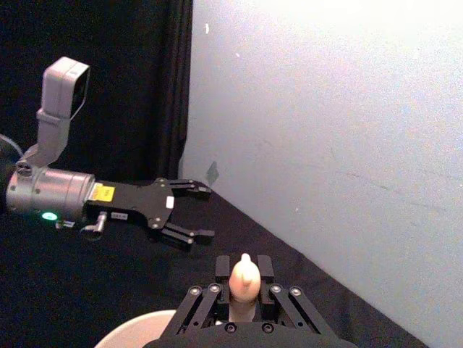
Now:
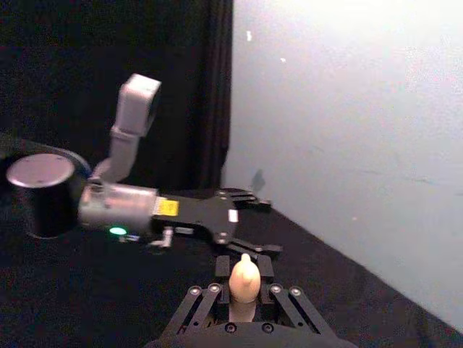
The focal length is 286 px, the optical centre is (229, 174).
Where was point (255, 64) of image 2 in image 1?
[212, 58]
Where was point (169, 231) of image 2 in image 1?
[103, 216]
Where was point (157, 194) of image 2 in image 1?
[92, 180]
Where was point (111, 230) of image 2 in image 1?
[43, 215]
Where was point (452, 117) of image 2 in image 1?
[377, 116]
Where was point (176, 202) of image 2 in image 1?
[113, 188]
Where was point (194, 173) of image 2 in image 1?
[150, 164]
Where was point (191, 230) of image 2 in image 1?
[126, 216]
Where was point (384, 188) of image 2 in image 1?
[321, 180]
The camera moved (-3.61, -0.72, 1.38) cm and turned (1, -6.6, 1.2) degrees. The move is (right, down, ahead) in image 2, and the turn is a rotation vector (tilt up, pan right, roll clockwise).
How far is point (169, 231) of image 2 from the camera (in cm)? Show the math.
Same point in image 1: (103, 216)
Lens distortion: small
Corrected for the turn = (103, 216) rotated by (-1, 6.6, -1.2) degrees = (141, 221)
Shift in x = 141 - 169 = -28 px
Pixels from centre = 141 - 229 = -88 px
Depth = (focal length * move right - pixels from centre * move ahead) / shift = (286 * (-3.61) - (-88) * 1.38) / (-28) = (-1032.46 - (-121.44)) / (-28) = -911.02 / (-28) = 32.5 cm
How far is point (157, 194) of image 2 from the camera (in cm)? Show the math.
Same point in image 1: (92, 180)
Lens distortion: small
Corrected for the turn = (92, 180) rotated by (-1, 6.6, -1.2) degrees = (131, 187)
Shift in x = 131 - 157 = -26 px
Pixels from centre = 131 - 229 = -98 px
Depth = (focal length * move right - pixels from centre * move ahead) / shift = (286 * (-3.61) - (-98) * 1.38) / (-26) = (-1032.46 - (-135.24)) / (-26) = -897.22 / (-26) = 34.5 cm
